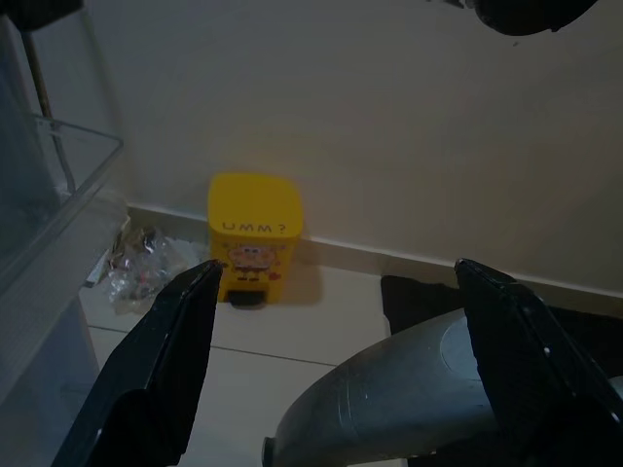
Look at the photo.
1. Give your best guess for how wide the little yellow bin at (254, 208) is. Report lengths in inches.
7.6 in
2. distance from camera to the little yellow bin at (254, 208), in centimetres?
93.2 cm
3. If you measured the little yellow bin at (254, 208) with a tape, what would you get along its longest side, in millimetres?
340 mm
